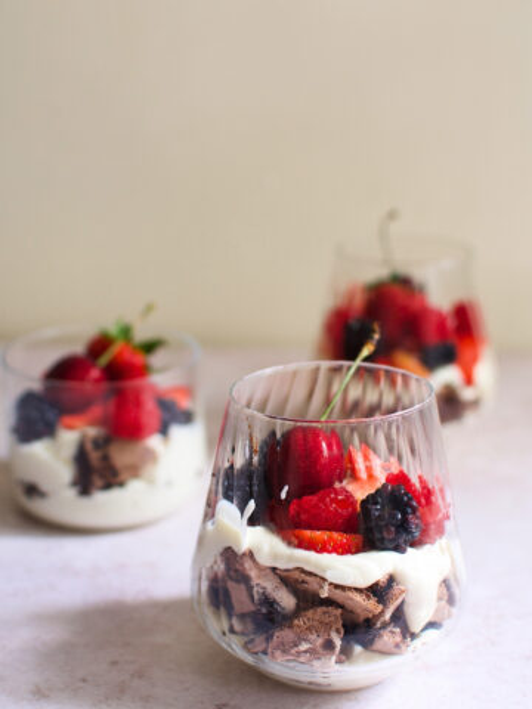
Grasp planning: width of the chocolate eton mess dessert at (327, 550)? Approximately 8.6 cm.
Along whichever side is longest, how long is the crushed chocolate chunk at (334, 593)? Approximately 3.6 cm.
